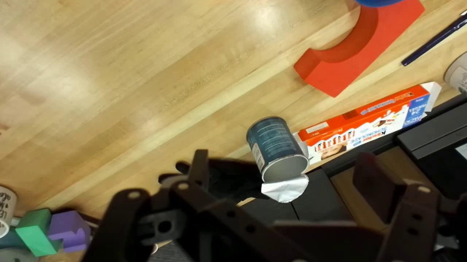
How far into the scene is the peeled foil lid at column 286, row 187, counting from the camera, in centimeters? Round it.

43 centimeters

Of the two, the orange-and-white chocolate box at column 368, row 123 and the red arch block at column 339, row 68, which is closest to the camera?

the red arch block

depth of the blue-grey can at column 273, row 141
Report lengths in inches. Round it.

16 inches

